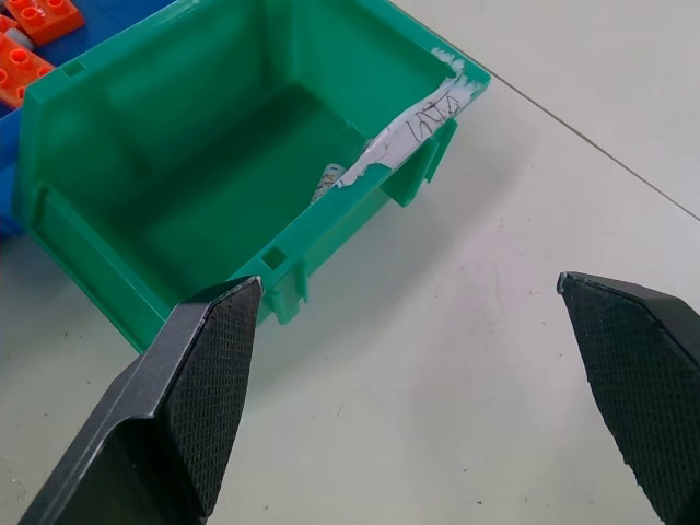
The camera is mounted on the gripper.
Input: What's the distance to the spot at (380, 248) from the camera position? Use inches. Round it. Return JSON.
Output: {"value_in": 9}
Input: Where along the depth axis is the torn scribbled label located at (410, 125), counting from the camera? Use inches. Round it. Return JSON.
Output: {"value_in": 7}
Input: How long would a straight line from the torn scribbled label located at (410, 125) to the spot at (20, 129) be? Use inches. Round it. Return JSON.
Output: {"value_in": 6}
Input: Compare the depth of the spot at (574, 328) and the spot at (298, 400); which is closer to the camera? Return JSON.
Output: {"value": "spot at (574, 328)"}
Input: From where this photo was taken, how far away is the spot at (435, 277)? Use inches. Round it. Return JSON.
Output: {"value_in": 9}
